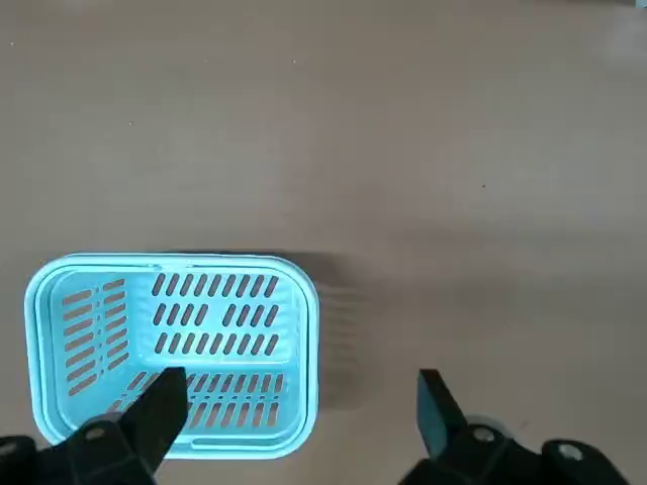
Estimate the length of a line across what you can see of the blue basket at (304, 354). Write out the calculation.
Real span ≈ 32.4 cm
Opposite edges: (27, 356), (317, 356)
Span in the image = 317 - 27 = 290 px
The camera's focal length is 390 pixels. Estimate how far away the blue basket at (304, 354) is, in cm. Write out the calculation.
Depth = focal length * real span / span in the image = 390 * 32.4 / 290 = 43.6 cm
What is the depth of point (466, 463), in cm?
8.4
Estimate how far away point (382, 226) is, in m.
0.59
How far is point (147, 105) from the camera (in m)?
0.57
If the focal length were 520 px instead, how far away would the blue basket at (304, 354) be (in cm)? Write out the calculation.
Depth = focal length * real span / span in the image = 520 * 32.4 / 290 = 58.1 cm
